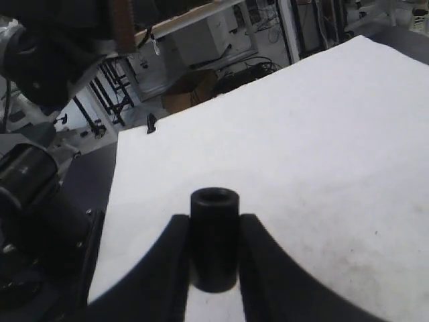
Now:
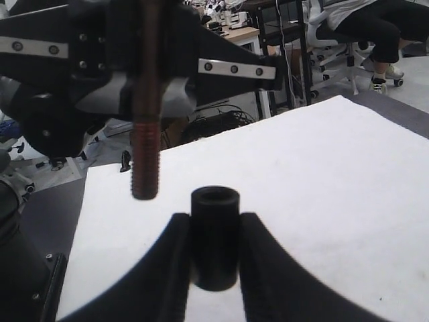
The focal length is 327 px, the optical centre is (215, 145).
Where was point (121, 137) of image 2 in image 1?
[154, 101]
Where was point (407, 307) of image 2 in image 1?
[402, 239]
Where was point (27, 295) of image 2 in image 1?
[72, 244]
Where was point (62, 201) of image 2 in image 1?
[98, 164]
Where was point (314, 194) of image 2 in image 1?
[324, 141]
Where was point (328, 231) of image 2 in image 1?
[334, 175]
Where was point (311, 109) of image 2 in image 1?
[331, 53]
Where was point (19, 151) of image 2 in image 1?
[63, 122]
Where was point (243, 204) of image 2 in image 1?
[256, 156]
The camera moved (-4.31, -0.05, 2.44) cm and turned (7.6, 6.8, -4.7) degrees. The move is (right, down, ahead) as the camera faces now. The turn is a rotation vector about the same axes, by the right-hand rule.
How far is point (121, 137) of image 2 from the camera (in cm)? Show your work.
In image 1: (154, 101)
Lens distortion: small
Without the rotation = (154, 101) rotated by (-7.6, -6.8, 4.7) degrees = (116, 137)
Disparity in x = 116 - 121 = -5 px, too small to triangulate
Estimated depth ~ 269.2 cm
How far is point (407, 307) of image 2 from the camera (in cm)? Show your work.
In image 1: (402, 239)
Lens distortion: small
Without the rotation = (402, 239) rotated by (-7.6, -6.8, 4.7) degrees = (352, 295)
Disparity in x = 352 - 407 = -55 px
Pixels from centre = 352 - 215 = 137 px
Depth = (focal length * move right - pixels from centre * move ahead) / disparity = (327 * (-4.31) - 137 * 2.44) / (-55) = (-1409.37 - 334.28) / (-55) = -1743.65 / (-55) = 31.7 cm
